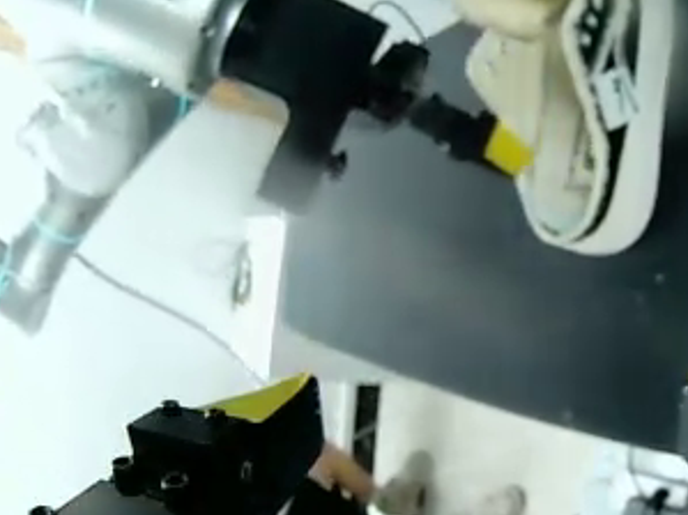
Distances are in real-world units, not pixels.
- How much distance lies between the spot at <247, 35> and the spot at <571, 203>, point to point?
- About 22.0 cm
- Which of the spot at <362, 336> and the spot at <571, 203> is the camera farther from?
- The spot at <362, 336>
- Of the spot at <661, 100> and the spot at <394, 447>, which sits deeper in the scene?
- The spot at <394, 447>
